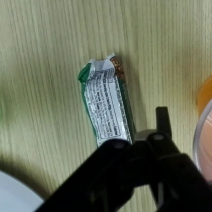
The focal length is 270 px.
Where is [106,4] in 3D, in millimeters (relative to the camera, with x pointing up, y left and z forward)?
(98, -1, 257)

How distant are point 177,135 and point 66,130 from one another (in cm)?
11.7

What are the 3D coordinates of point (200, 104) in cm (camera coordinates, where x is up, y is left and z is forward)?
(0.1, -9.0, 24.2)

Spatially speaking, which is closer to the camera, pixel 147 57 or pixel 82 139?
pixel 147 57

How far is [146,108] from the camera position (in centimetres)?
27.2

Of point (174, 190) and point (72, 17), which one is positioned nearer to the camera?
point (174, 190)

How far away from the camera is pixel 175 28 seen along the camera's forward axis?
24.7cm

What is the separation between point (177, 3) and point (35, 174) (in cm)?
23.6

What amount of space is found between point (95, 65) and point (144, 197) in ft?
0.507

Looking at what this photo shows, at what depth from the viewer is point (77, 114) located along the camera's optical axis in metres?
0.289

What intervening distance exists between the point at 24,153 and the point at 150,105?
0.149m

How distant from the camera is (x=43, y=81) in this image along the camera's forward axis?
0.289 meters

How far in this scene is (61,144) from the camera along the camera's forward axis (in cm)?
30.0

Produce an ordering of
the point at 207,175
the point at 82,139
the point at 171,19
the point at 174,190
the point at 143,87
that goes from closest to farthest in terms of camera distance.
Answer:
the point at 174,190
the point at 207,175
the point at 171,19
the point at 143,87
the point at 82,139

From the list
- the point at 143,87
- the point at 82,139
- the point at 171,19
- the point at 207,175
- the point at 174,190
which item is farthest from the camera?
the point at 82,139

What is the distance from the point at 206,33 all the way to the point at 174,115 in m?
0.087

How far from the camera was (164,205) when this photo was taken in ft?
0.287

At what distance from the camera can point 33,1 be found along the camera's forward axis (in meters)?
0.271

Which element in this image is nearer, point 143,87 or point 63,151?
point 143,87

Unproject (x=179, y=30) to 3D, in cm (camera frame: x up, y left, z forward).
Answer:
(7.3, -7.1, 24.7)

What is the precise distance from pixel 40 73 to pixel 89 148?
94 mm

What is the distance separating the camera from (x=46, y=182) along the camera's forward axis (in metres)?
0.314

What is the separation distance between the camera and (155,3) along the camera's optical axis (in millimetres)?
246
